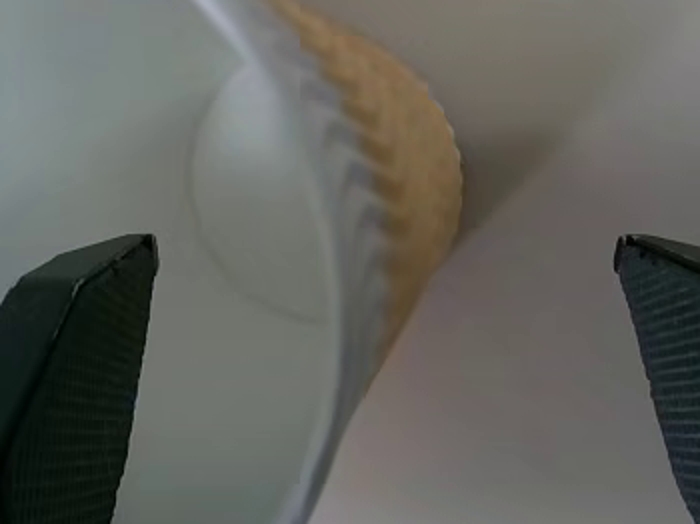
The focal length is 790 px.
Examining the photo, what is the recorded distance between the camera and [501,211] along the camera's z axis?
13.3 centimetres

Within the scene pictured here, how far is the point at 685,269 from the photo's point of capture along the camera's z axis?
0.088 m

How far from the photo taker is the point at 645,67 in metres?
0.124

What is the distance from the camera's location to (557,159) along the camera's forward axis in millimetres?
130

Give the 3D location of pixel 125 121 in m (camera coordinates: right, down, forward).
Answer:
(-0.040, -0.025, 0.136)

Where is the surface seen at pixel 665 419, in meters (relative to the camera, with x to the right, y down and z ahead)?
(0.036, 0.018, 0.095)

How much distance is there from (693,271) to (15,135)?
95mm

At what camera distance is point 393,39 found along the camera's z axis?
13.9cm

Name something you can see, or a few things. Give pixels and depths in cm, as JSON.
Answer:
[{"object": "cup", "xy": [41, 117], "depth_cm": 12.1}]

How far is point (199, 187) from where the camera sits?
0.151 meters

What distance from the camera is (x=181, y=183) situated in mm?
149

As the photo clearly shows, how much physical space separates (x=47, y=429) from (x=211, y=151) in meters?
0.091

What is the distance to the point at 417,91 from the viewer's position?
0.131 metres
